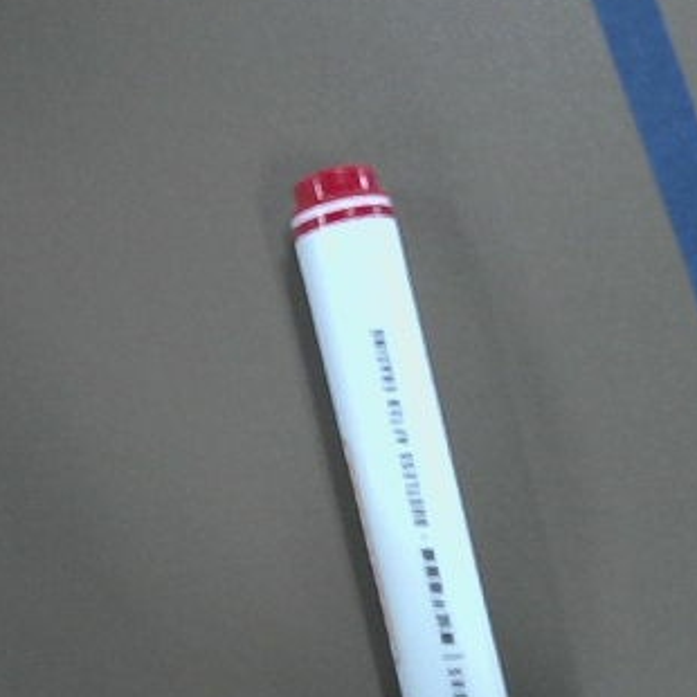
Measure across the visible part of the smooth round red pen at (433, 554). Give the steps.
True span: about 1.5 cm
Opposite edges: (372, 569), (470, 546)
Span in the image = sqrt((470 - 372)^2 + (569 - 546)^2) = 101 px
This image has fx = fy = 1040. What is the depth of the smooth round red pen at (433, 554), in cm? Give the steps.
Distance from the camera = focal length * true span / span in the image = 1040 * 1.5 / 101 = 15.4 cm
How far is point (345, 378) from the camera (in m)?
0.15
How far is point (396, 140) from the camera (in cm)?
17.0
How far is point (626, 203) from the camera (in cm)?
17.0
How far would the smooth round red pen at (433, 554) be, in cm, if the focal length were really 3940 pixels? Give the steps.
Distance from the camera = focal length * true span / span in the image = 3940 * 1.5 / 101 = 58.5 cm
